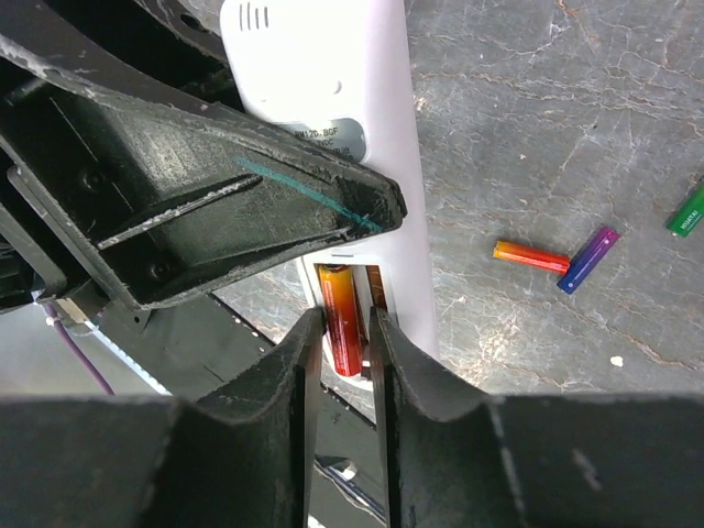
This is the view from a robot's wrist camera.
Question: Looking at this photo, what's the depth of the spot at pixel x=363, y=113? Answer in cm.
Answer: 9.9 centimetres.

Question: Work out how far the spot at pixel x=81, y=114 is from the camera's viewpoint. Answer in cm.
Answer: 10.8 centimetres.

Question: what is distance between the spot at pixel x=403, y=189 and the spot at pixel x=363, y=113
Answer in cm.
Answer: 2.2 centimetres.

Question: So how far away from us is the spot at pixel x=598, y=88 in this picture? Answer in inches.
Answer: 9.1 inches.

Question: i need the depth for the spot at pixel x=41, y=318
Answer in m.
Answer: 0.457 metres.

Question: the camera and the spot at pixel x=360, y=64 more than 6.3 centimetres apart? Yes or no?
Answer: Yes.

